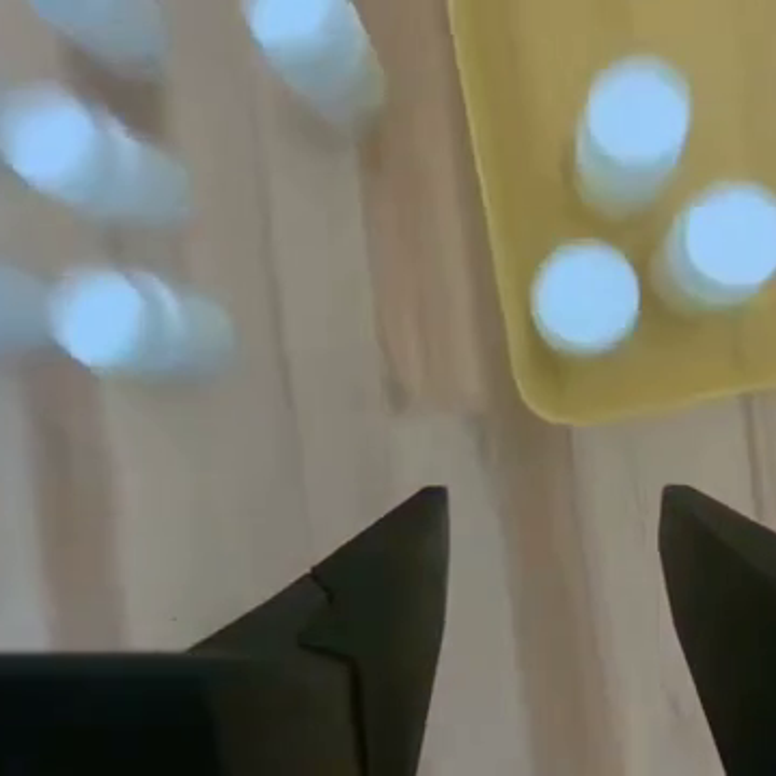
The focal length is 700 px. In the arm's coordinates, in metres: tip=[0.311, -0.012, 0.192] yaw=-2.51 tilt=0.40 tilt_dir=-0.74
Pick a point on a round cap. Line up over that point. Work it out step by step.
Round cap: pixel (585, 294)
Spot straight below the gripper: (551, 447)
Offset right in the image ≈ 0.011 m
Offset up in the image ≈ 0.056 m
Image right, in the arm's axes = (cos(yaw), sin(yaw)) = (cos(-2.51), sin(-2.51)) = (-0.807, -0.590)
Image up, in the arm's axes = (-sin(yaw), cos(yaw)) = (0.590, -0.807)
Move = offset right × image right + offset up × image up = 0.011 × (-0.807, -0.590) + 0.056 × (0.590, -0.807) = (0.024, -0.052) m
Target = tip + move = (0.311, -0.012) + (0.024, -0.052) = (0.335, -0.064) m
Distance to move = √(0.024² + (-0.052)²) = 0.057 m
Lined up to begin with (within 0.02 m)? 0.057 ≥ 0.02, so no
